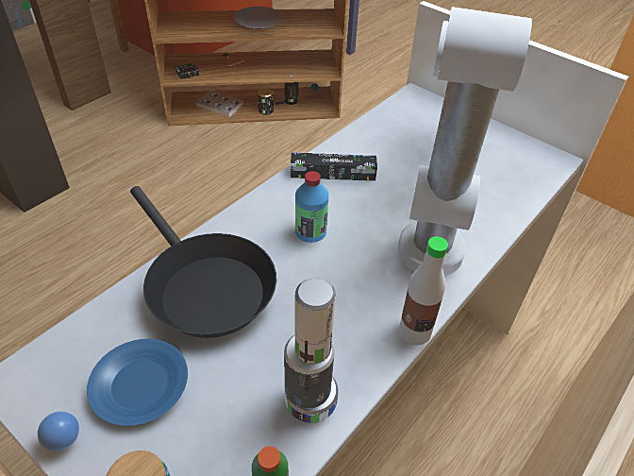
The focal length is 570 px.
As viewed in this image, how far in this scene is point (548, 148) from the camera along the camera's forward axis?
1447 millimetres

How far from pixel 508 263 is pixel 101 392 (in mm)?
1273

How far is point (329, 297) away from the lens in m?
0.738

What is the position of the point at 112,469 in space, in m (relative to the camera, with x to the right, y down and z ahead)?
(-0.252, 0.286, 0.716)

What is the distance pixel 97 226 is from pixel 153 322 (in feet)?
4.433

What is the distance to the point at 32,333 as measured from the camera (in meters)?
1.903

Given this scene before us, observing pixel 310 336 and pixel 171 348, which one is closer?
pixel 310 336

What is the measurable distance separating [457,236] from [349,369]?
37.3 cm

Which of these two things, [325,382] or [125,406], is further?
[125,406]

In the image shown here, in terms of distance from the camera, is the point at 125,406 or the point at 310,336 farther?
the point at 125,406

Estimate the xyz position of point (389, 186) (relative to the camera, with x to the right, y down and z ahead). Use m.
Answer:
(0.167, -0.119, 1.324)

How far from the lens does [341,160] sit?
1.318 m

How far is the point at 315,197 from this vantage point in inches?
43.91

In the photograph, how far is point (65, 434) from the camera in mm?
845

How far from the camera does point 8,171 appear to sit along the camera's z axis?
2150 mm

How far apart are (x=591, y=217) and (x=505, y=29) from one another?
1.839m

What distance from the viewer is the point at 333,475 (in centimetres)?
160.4
